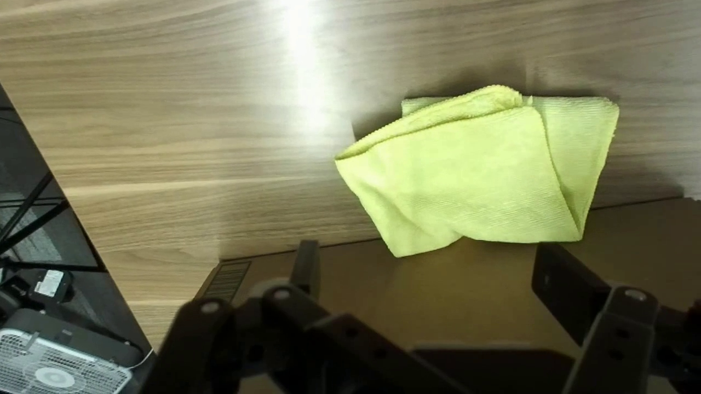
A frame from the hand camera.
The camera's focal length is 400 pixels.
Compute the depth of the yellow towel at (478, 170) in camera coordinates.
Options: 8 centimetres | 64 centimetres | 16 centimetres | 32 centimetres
32 centimetres
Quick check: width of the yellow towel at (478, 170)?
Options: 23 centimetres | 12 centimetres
12 centimetres
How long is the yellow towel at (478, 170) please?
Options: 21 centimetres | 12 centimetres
21 centimetres
